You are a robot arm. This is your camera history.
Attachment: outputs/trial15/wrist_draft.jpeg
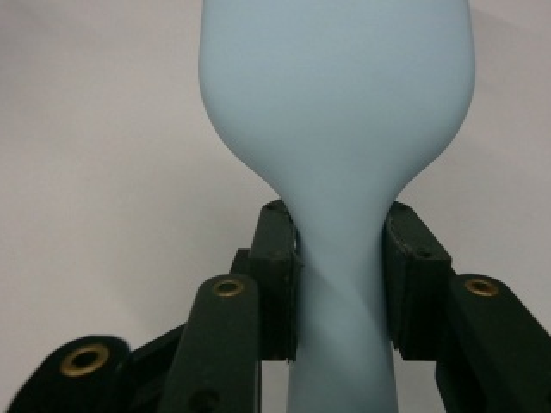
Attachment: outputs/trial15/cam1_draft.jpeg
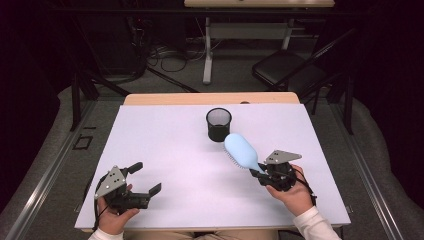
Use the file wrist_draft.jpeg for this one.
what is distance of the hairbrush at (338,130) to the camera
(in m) 0.078 m
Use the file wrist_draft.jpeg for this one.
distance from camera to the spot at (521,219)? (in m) 0.191 m
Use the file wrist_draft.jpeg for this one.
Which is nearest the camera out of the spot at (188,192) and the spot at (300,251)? the spot at (300,251)
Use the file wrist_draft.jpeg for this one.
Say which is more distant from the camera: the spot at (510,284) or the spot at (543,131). the spot at (543,131)
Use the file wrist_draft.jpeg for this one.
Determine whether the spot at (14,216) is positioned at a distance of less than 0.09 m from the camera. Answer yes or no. no
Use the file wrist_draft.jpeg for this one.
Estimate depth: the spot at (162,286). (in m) 0.183 m
